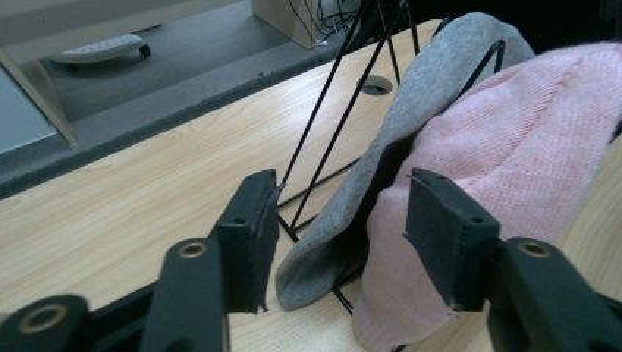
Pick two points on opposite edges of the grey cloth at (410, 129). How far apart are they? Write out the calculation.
Actual size ≈ 21.1 cm
Edge pixels: (276, 284), (503, 23)
Apparent size = sqrt((503 - 276)^2 + (284 - 23)^2) = 346 px
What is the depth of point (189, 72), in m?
1.513
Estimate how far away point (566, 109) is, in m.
0.108
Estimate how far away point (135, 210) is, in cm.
30.7
